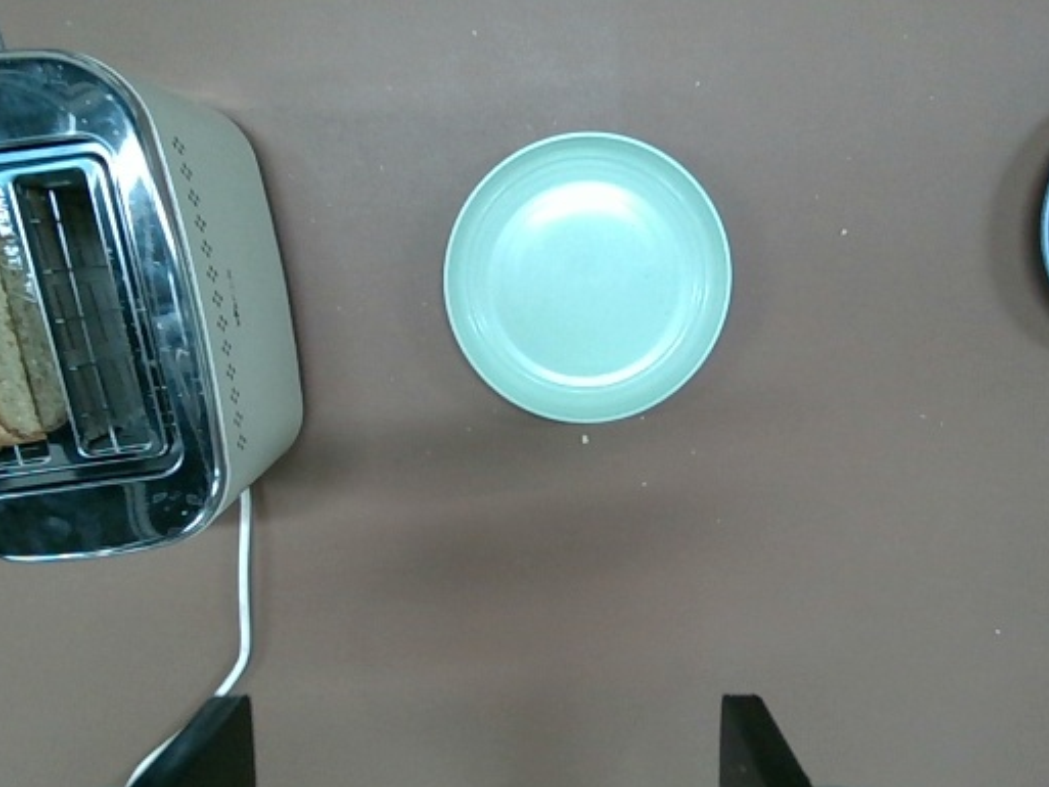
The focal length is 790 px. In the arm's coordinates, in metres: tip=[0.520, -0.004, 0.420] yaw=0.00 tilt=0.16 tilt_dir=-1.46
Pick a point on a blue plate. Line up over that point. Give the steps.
Blue plate: pixel (585, 270)
Spot straight below the gripper: (515, 358)
Gap right in the image ~ 0.051 m
Gap up in the image ~ 0.061 m
Image right, in the arm's axes = (cos(yaw), sin(yaw)) = (cos(0.00), sin(0.00)) = (1.000, 0.000)
Image up, in the arm's axes = (-sin(yaw), cos(yaw)) = (0.000, 1.000)
Move = gap right * image right + gap up * image up = 0.051 * (1.000, 0.000) + 0.061 * (0.000, 1.000) = (0.051, 0.061) m
Target = tip + move = (0.520, -0.004) + (0.051, 0.061) = (0.571, 0.057) m
Length of the move = sqrt(0.051**2 + 0.061**2) = 0.080 m
Lined up before moving (within 0.02 m)? 0.080 >= 0.02, so no
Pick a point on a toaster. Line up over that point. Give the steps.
Toaster: pixel (117, 189)
Spot straight below the gripper: (515, 358)
Gap right in the image ~ -0.184 m
Gap up in the image ~ 0.116 m
Image right, in the arm's axes = (cos(yaw), sin(yaw)) = (cos(0.00), sin(0.00)) = (1.000, 0.000)
Image up, in the arm's axes = (-sin(yaw), cos(yaw)) = (0.000, 1.000)
Move = gap right * image right + gap up * image up = -0.184 * (1.000, 0.000) + 0.116 * (0.000, 1.000) = (-0.184, 0.116) m
Target = tip + move = (0.520, -0.004) + (-0.184, 0.116) = (0.336, 0.112) m
Length of the move = sqrt((-0.184)**2 + 0.116**2) = 0.218 m
Lined up before moving (within 0.02 m)? 0.218 >= 0.02, so no
